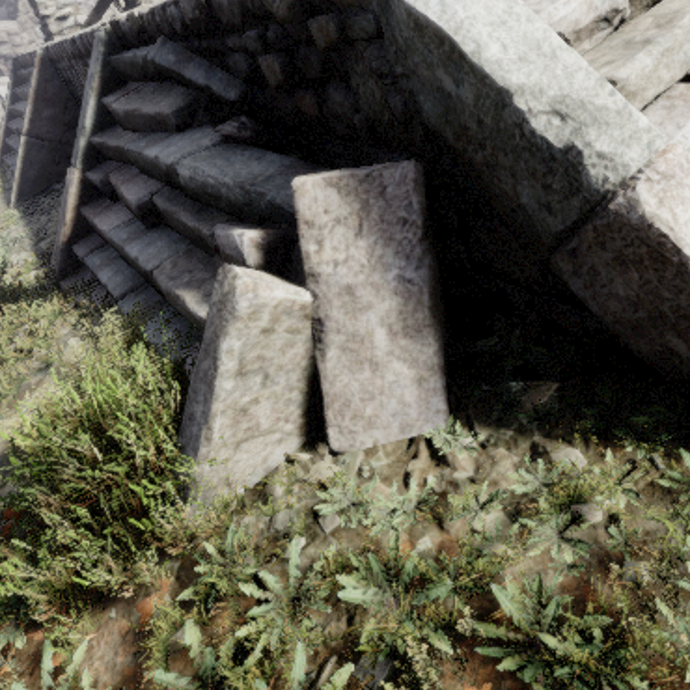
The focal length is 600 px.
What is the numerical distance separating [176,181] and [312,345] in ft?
5.31

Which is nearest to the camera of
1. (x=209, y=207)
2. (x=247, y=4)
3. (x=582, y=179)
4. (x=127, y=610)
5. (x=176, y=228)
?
(x=582, y=179)

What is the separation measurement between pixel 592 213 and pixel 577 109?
331 millimetres

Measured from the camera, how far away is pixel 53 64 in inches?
320

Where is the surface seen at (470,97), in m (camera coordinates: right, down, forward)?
(0.43, -0.84, 1.98)

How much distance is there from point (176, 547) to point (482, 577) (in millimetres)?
1181

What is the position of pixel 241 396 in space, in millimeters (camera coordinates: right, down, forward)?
(-408, 195, 2373)

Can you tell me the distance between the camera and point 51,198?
8051 mm

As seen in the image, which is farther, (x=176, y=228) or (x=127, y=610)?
(x=176, y=228)

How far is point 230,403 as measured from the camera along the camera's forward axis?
7.73ft

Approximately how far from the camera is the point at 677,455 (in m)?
1.93

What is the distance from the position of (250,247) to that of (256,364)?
0.53m

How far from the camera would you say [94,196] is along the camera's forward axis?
17.1 ft

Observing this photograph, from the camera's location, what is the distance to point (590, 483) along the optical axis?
193cm

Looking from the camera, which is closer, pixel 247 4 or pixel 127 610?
pixel 127 610

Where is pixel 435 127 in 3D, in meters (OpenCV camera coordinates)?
(0.35, -0.84, 2.24)

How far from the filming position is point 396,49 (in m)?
2.13

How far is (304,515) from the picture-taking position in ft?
7.65

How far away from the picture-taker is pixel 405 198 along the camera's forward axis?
2240mm

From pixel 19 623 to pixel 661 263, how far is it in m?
2.74

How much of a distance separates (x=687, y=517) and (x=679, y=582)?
18 centimetres

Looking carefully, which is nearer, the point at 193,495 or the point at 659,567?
the point at 659,567

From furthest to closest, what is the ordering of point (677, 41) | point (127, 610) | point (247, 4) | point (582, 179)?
point (247, 4) > point (127, 610) > point (677, 41) > point (582, 179)
